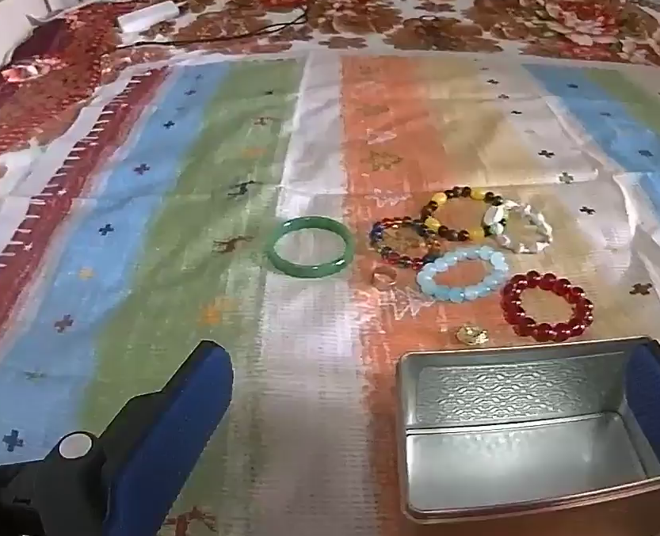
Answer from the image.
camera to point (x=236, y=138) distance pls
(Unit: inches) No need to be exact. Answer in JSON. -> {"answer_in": 22}
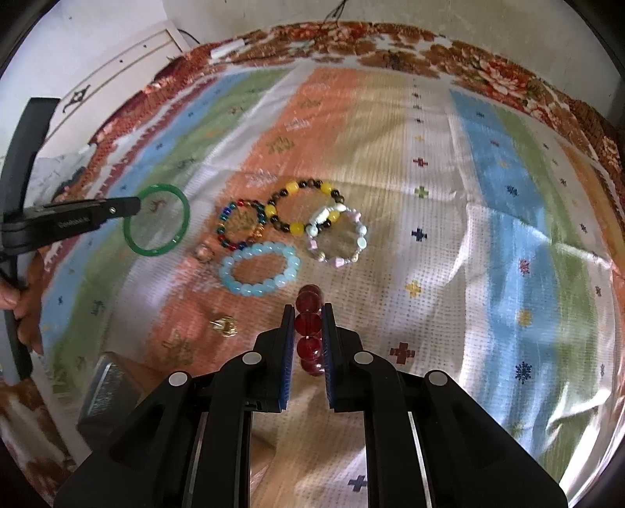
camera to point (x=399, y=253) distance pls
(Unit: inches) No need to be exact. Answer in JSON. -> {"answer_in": 9}
